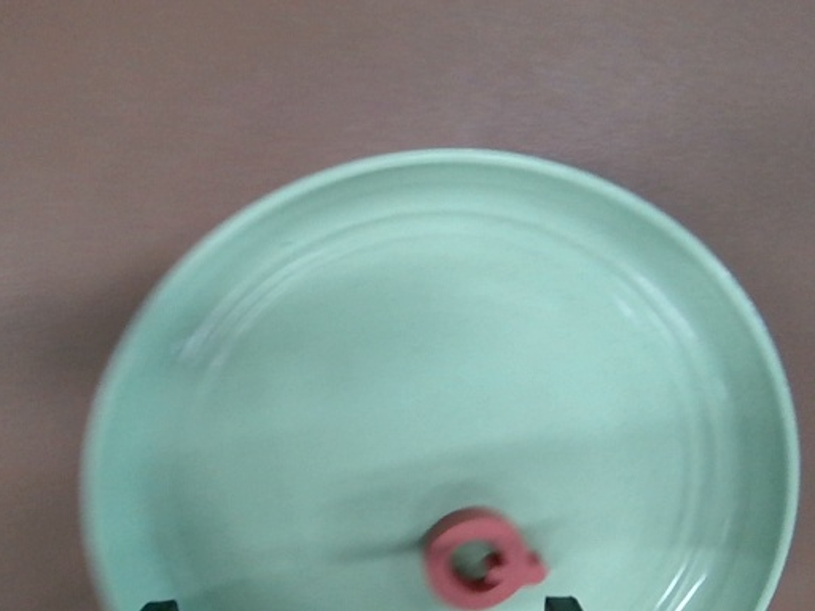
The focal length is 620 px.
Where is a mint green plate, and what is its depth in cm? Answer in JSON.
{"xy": [422, 334], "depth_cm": 18.1}
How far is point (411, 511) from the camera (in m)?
0.194
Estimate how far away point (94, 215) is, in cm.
17.4
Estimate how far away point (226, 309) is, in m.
0.170
